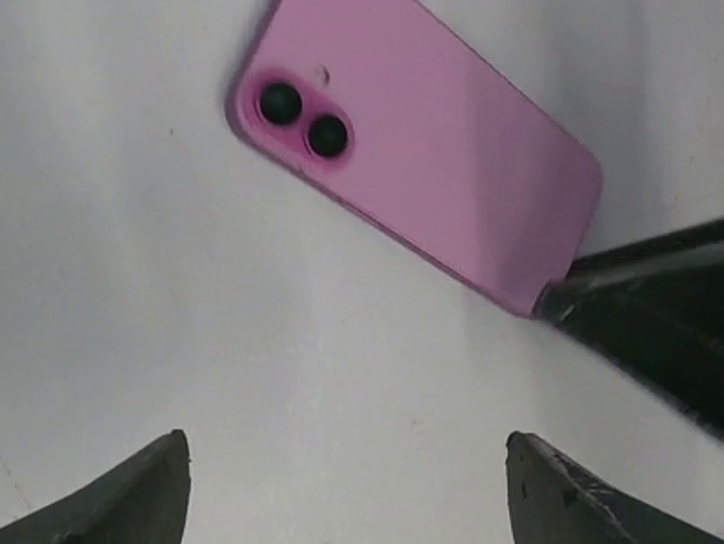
Projected onto the approach axis, the distance from the fingertips to the pink phone case located at x=453, y=164 comes to 0.131 m.
In this image, the pink phone case located at x=453, y=164 sits on the gripper's right.
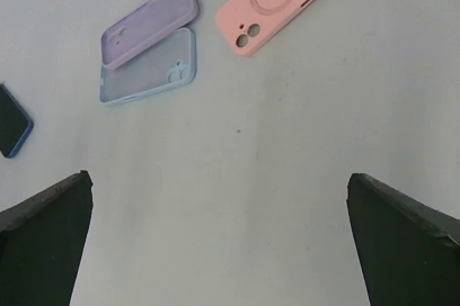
Projected onto the approach axis, the distance from the fingertips to the blue case located at x=164, y=68 comes to 0.337 m.
In this image, the blue case located at x=164, y=68 sits on the gripper's left.
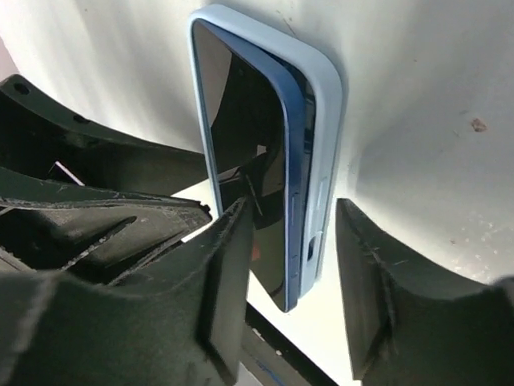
Projected onto the approach axis, the distance from the fingertips to the phone located at x=251, y=107 comes to 0.025 m.
In this image, the phone located at x=251, y=107 sits on the gripper's left.
